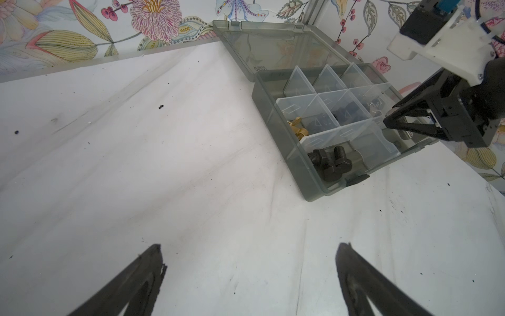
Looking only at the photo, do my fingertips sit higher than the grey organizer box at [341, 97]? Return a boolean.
false

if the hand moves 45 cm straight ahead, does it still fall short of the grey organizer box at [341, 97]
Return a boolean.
false

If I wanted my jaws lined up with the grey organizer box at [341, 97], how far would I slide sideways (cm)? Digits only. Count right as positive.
15.5

